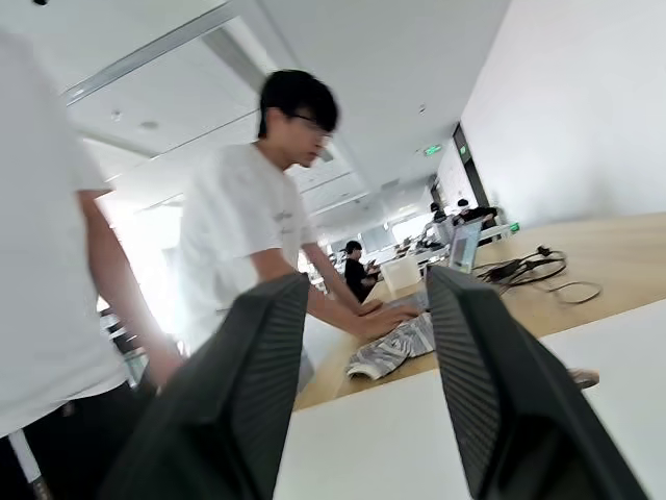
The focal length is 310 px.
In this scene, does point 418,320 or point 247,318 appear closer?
point 247,318

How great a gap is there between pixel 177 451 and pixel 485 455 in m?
0.06

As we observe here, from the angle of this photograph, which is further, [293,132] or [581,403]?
[293,132]

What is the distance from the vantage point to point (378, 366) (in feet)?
1.94

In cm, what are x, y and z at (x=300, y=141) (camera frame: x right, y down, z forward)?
(-12.5, -34.2, 86.0)

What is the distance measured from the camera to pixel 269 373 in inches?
2.71

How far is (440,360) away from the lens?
0.288ft

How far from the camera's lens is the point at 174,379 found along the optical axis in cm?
6.0

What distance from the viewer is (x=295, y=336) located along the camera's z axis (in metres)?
0.09

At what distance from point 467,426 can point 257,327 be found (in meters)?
0.05

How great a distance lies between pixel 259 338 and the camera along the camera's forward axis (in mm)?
66

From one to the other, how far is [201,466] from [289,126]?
901 mm

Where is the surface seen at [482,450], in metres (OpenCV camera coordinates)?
(0.028, 0.038, 0.064)

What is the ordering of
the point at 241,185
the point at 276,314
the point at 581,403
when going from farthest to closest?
the point at 241,185 → the point at 276,314 → the point at 581,403

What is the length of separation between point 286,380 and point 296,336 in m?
0.01

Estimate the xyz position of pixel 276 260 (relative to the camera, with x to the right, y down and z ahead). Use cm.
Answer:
(-17.4, -1.3, 78.3)

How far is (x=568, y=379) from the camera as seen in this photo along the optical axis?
5.7cm

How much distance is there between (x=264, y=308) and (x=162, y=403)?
26 mm

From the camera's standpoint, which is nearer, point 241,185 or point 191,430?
point 191,430

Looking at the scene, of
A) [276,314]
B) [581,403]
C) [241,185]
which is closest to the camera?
[581,403]

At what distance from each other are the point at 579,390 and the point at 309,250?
3.291ft

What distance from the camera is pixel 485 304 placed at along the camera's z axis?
7.0cm

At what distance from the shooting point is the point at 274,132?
85.8 centimetres
